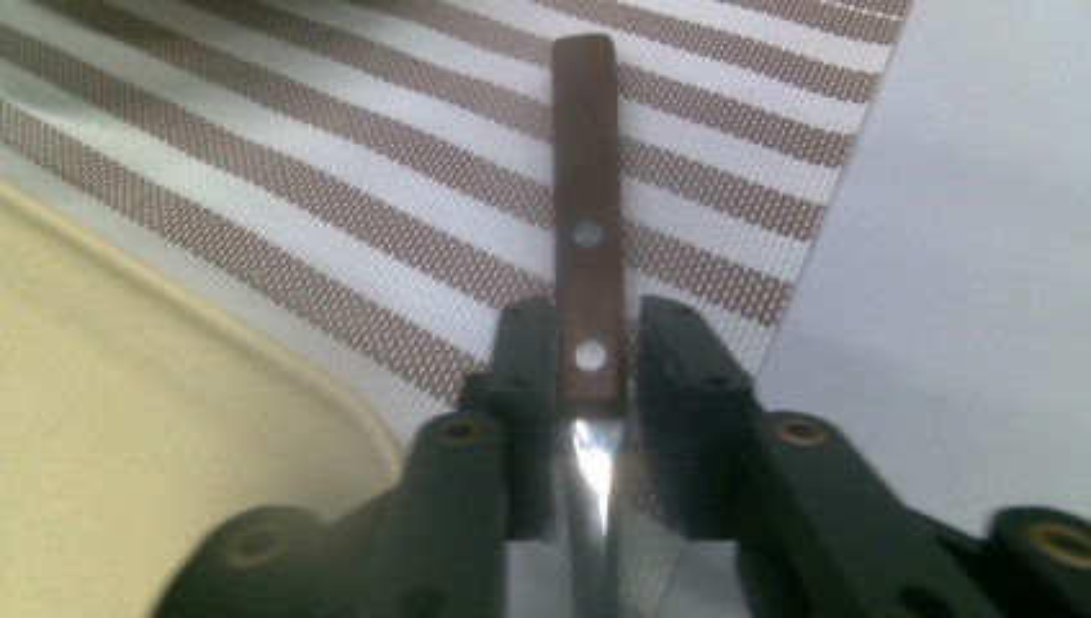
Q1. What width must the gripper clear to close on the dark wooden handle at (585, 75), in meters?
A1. My estimate is 0.011 m.

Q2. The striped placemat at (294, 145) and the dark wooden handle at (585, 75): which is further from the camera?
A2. It's the striped placemat.

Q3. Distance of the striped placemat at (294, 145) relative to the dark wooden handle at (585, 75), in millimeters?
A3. It comes to 80 mm.

